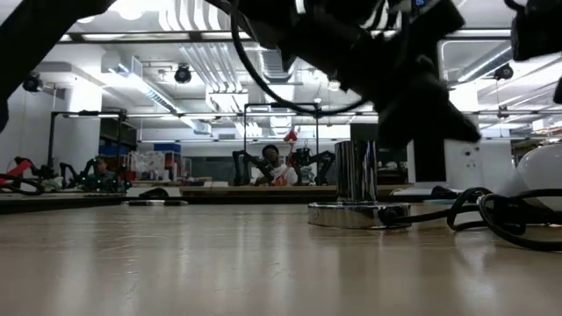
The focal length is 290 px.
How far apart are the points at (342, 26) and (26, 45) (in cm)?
38.6
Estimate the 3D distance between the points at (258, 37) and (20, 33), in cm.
29.0
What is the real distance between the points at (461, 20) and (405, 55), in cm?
4.9
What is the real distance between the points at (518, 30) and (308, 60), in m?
0.231
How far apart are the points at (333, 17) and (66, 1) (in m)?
0.330
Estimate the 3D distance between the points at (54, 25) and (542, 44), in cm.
57.9
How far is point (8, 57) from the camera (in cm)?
35.2
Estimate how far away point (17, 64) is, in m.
0.365
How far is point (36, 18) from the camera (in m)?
0.346
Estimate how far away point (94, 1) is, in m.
0.374
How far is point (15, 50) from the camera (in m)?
0.353
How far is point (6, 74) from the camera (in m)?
0.364
